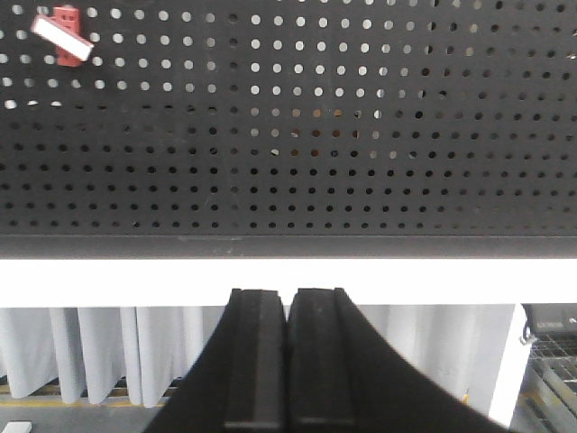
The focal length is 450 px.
How far does the spot at (114, 362) lie from the point of view of this shot? Answer in a sentence.
That's 50.5 inches.
How far does the spot at (234, 286) lie from the point of view of this shot? Answer in a sentence.
That's 14.6 inches.
How far does the spot at (283, 233) lie from the point of view of this shot? Answer in a sentence.
That's 14.9 inches.
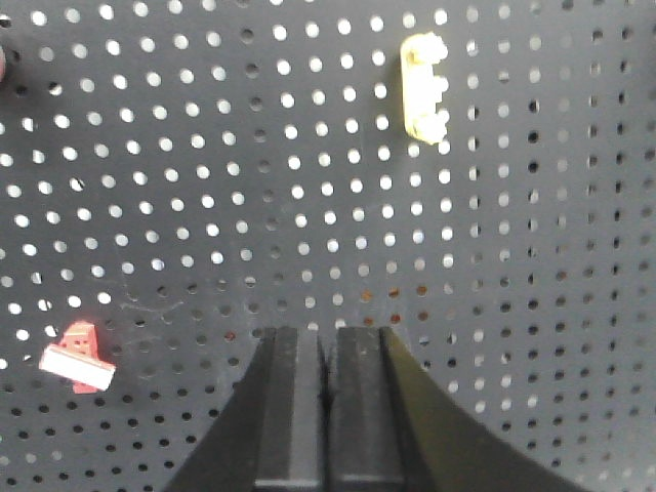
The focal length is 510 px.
How far does the spot at (526, 80) lie from the point of view of this shot? Answer in a sentence.
That's 10.2 inches.
How far does the spot at (340, 83) lie from the point of view of this shot? Answer in a sentence.
That's 10.0 inches.
How far does the spot at (4, 458) lie from the point of view of this shot? Answer in a sentence.
That's 12.0 inches.
